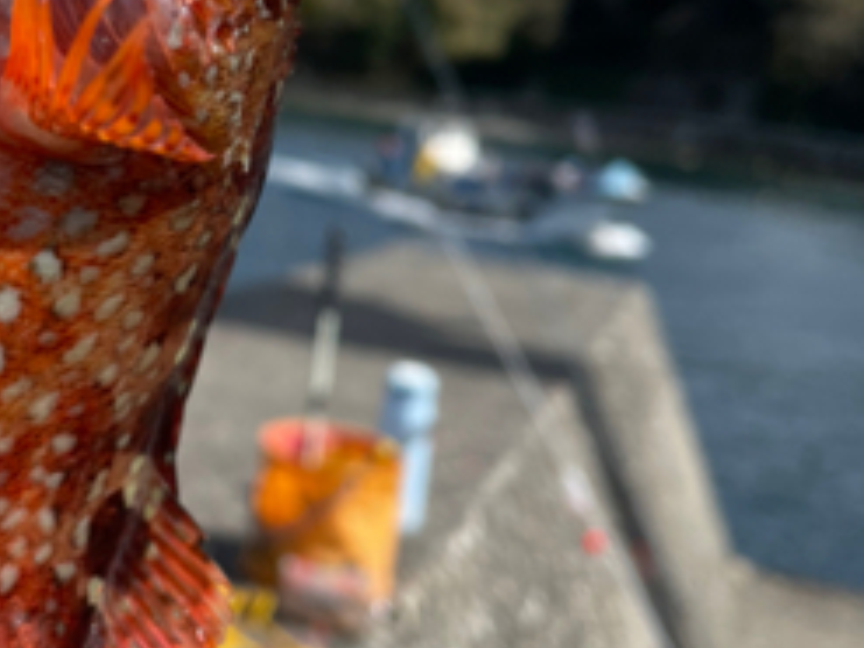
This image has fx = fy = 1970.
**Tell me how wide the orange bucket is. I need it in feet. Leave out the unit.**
0.7

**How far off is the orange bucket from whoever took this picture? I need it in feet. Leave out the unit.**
7.2

